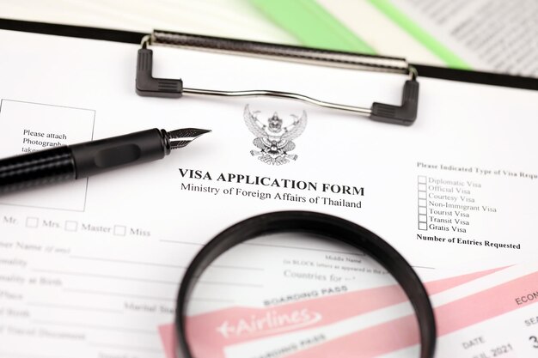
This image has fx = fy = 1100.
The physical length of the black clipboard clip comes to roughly 111 mm.
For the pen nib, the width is 6 mm.
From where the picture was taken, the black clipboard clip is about 437 mm away.
